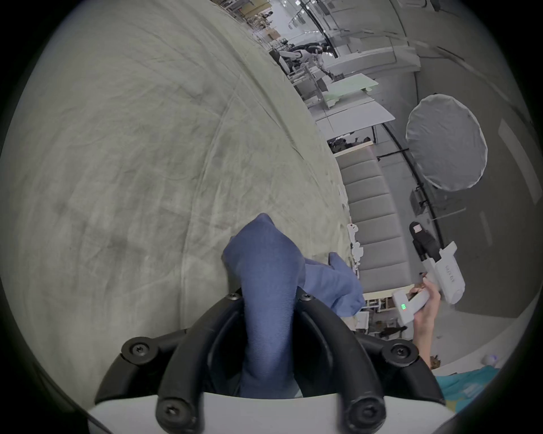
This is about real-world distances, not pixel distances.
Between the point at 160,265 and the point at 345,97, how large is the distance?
4.635 metres

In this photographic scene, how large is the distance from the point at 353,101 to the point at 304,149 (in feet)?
12.775

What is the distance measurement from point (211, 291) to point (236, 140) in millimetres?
137

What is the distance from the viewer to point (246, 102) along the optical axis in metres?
0.184

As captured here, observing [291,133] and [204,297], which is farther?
[291,133]

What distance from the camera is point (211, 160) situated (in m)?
0.113

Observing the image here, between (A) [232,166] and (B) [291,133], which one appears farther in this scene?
(B) [291,133]

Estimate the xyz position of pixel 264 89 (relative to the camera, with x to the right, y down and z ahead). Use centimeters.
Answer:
(-1.5, -27.0, 26.8)

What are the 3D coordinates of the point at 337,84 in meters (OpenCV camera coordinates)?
(1.744, -3.530, 3.045)

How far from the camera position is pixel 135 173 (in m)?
0.061

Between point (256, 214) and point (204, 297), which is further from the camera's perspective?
point (256, 214)

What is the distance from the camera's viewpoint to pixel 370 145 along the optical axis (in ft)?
3.673

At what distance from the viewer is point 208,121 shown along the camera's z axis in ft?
0.385

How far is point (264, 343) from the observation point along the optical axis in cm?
6.5

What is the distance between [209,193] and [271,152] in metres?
0.134

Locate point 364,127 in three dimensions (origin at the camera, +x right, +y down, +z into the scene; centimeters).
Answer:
(163.1, -160.3, 224.8)

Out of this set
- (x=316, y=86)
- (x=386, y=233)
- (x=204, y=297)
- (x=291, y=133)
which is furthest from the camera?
(x=316, y=86)

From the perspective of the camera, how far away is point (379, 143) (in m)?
7.018

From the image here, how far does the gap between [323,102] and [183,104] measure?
460.0 cm

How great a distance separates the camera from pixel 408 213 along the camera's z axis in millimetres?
5276

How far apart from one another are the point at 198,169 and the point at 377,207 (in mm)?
1156

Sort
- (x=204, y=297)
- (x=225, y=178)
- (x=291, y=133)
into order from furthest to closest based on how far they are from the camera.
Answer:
(x=291, y=133), (x=225, y=178), (x=204, y=297)

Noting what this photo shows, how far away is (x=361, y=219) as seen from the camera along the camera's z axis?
100.4cm
